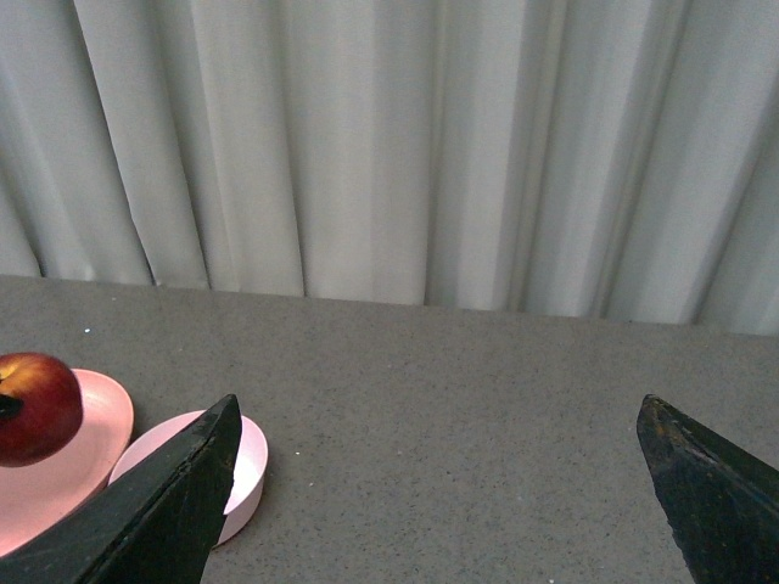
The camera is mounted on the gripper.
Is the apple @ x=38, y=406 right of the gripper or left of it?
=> left
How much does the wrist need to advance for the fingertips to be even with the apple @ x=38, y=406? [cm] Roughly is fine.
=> 20cm
